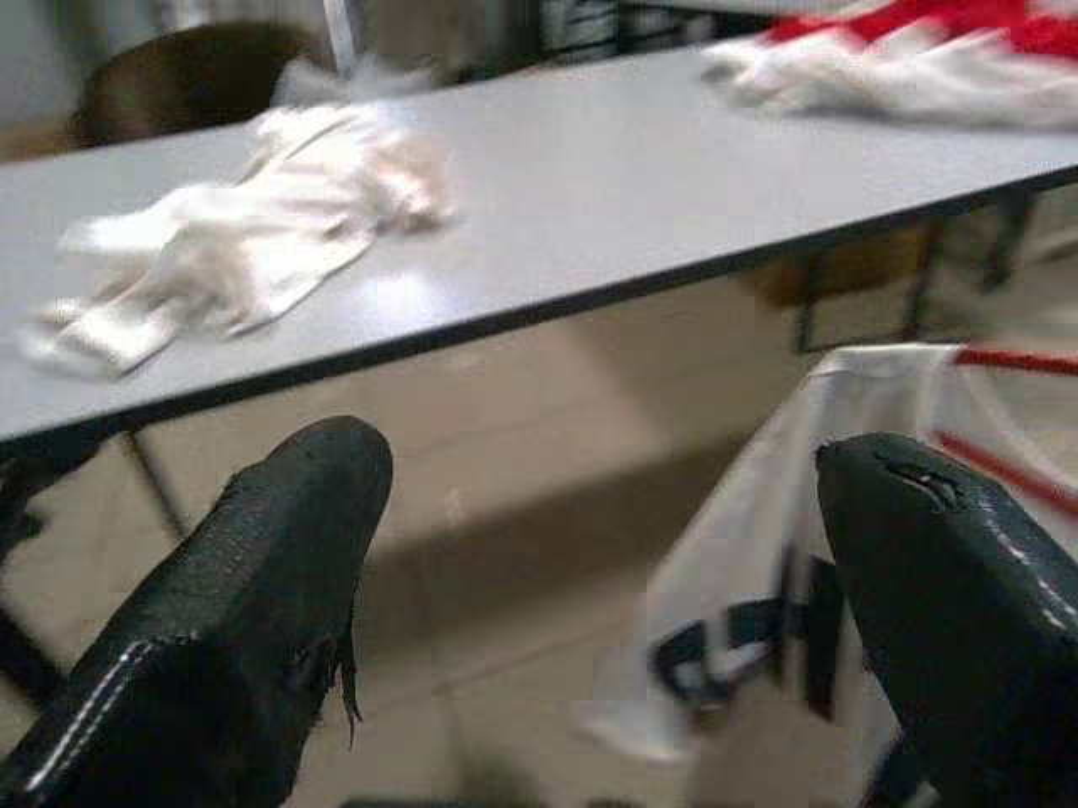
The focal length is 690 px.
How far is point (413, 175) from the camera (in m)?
0.514
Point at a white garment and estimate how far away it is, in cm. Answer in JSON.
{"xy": [915, 74], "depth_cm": 59.8}
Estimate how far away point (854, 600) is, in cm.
8.8
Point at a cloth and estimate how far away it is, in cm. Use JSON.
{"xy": [219, 256], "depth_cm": 39.4}
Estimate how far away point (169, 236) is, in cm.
39.6
